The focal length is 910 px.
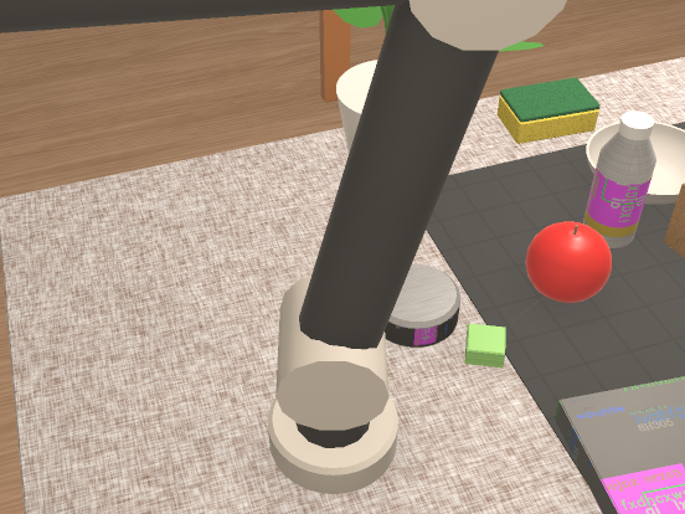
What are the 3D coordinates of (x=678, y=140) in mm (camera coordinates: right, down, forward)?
(374, -130, 1047)

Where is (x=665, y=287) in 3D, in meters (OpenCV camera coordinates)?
(0.316, 0.030, 0.915)

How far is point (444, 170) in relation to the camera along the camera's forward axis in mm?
557

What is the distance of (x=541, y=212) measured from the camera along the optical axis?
99.8cm

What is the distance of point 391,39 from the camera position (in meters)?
0.508

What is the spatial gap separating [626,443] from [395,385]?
19.9 cm

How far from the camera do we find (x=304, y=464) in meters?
0.723

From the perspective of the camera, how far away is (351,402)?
0.672 metres

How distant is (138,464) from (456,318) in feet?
1.044

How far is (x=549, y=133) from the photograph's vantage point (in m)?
1.092

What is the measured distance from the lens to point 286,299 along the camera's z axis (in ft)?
2.335

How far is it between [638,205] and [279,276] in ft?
1.191

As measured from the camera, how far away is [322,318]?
0.641m

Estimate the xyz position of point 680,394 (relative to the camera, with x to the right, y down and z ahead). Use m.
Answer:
(0.283, 0.115, 0.785)

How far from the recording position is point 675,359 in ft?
2.780
